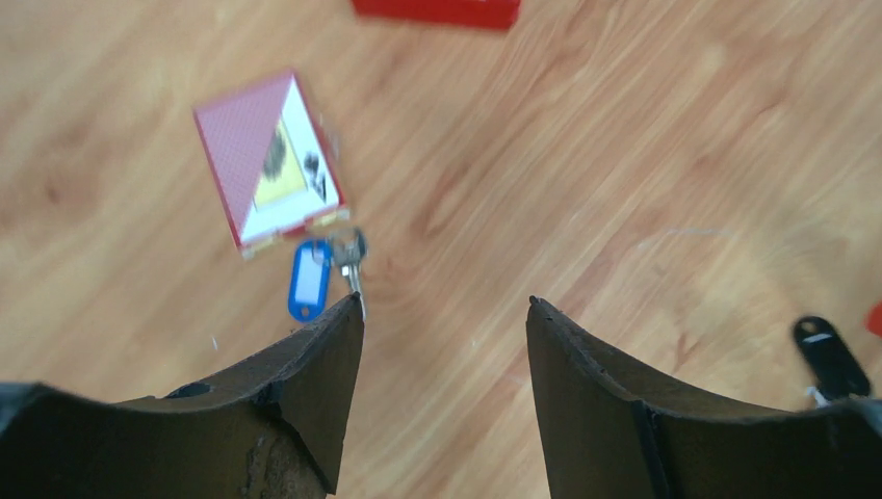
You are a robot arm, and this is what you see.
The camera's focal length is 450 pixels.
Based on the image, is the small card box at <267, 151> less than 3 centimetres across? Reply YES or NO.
NO.

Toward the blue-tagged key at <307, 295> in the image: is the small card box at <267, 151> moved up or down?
down

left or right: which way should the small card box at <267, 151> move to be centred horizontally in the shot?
right

